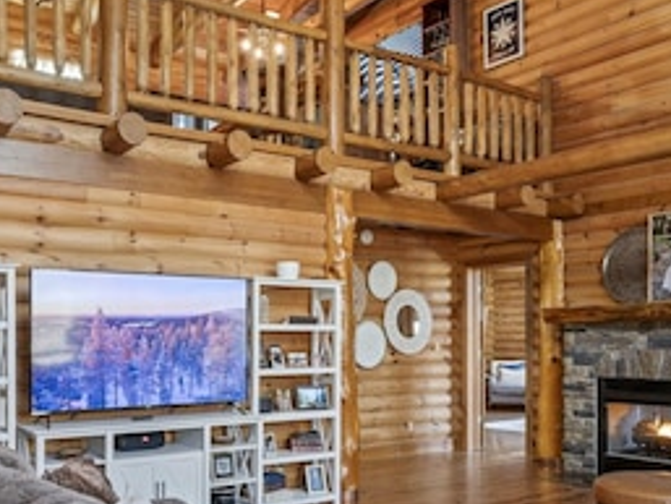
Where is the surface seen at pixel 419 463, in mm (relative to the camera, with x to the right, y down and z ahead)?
(794, 2081, 7169)

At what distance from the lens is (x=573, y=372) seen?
266 inches

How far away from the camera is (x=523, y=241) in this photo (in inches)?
294

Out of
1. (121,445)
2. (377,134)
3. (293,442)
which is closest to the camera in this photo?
(121,445)

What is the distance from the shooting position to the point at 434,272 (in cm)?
833

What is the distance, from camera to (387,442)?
7.67 meters

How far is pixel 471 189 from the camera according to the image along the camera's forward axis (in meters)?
6.14

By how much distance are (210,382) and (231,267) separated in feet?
2.98

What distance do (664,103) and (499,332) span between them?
7458 mm

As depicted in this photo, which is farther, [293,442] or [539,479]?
[539,479]

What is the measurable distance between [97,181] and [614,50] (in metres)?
4.62

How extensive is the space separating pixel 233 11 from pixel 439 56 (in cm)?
344

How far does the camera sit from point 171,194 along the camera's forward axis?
4.86 m

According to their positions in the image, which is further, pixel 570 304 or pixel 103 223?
pixel 570 304

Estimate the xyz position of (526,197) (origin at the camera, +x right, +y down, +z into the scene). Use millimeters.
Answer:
(1573, -416, 6616)

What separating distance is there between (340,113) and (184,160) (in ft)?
4.41

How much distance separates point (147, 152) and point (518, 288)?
998cm

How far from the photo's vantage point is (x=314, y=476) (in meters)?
5.12

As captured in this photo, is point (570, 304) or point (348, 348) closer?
point (348, 348)

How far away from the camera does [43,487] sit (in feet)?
5.00

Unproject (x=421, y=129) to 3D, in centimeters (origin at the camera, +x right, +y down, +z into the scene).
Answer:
(66, -94, 631)

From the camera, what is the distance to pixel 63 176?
4437mm

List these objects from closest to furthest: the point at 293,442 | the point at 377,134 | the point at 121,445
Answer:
the point at 121,445, the point at 293,442, the point at 377,134
